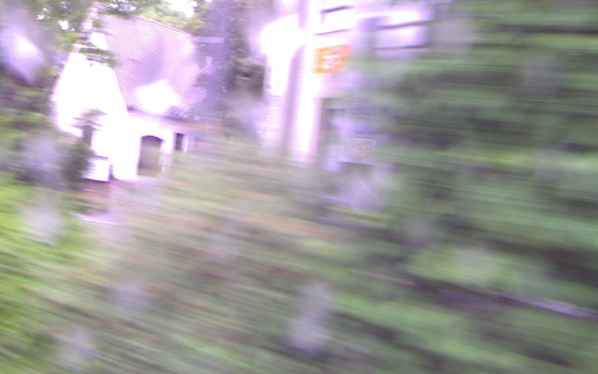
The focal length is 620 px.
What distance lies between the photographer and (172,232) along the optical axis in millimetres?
20902

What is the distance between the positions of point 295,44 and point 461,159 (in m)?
11.4

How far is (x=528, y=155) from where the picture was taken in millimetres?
1944

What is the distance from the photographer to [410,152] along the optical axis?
7.53ft

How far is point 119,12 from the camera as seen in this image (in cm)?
776

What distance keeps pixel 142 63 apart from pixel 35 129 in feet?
105

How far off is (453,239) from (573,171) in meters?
0.46

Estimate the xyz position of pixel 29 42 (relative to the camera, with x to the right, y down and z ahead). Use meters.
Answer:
(-3.21, -1.66, 6.93)

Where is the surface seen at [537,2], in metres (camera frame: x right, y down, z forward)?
(0.69, -0.53, 1.94)

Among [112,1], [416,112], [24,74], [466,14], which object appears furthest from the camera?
[112,1]

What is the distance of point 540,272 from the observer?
193cm

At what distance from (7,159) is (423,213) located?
4.06m

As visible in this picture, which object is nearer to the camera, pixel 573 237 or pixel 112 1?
pixel 573 237

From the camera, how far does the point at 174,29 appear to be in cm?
4769

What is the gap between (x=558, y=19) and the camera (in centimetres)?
187

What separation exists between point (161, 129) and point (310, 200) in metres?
33.5

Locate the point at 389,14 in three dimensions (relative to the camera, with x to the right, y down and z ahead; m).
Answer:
(0.42, -0.80, 3.03)

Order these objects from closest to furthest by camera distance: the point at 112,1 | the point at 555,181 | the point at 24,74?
the point at 555,181, the point at 24,74, the point at 112,1

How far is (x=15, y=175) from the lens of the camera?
5480 mm

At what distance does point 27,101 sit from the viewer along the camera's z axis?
6013 millimetres

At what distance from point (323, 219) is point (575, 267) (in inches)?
48.4

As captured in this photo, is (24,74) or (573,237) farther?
(24,74)

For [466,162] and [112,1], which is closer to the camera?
[466,162]
